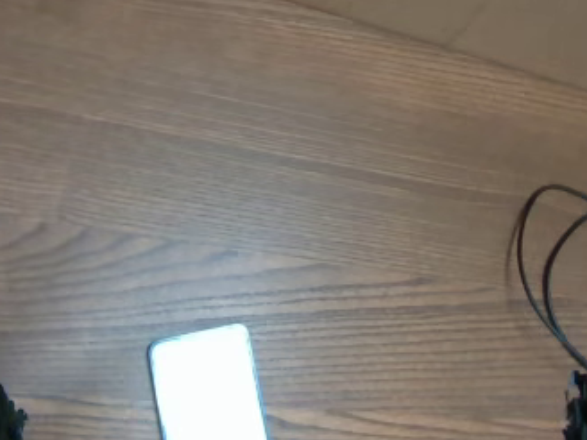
> Depth check: which is nearer the camera, point (553,378) or point (33,228)?
That would be point (33,228).
> Length of the straight line joining point (59,204) and point (553,378)?
Around 47.2 centimeters.
> Say how far point (428,258) is from point (33,228).
Close to 33.8 centimeters.
